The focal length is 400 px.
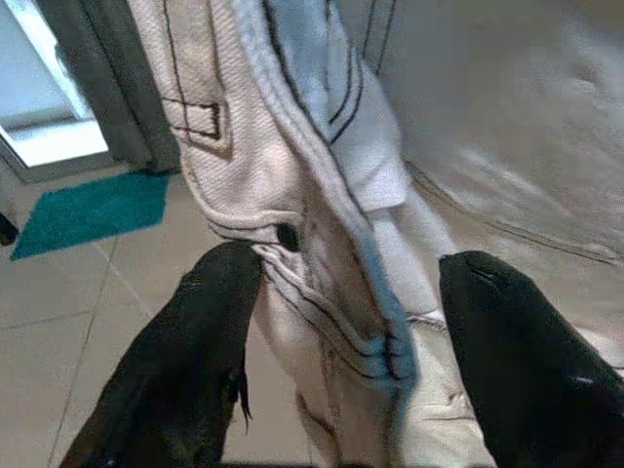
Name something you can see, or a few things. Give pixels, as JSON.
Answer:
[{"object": "teal mat", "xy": [93, 209]}]

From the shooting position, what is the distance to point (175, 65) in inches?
3.61

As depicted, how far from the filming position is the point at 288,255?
106 millimetres

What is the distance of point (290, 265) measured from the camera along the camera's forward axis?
0.106m

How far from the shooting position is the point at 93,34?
3.340 feet

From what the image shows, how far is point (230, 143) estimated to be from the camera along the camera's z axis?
0.099 m

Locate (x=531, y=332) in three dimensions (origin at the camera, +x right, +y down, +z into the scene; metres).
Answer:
(0.037, 0.017, 0.069)

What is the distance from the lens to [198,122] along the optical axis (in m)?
0.100

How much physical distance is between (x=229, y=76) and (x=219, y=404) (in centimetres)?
6.6

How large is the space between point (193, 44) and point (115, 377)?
67mm

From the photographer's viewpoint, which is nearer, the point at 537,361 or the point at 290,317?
the point at 537,361

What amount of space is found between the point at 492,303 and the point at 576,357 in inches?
0.72

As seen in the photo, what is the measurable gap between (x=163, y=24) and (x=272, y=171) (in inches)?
1.56

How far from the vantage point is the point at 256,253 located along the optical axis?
98mm

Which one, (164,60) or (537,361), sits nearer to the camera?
(537,361)

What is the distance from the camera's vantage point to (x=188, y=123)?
10.2 centimetres

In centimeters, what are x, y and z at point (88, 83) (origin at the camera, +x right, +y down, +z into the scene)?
(-59.9, -39.7, 104.2)
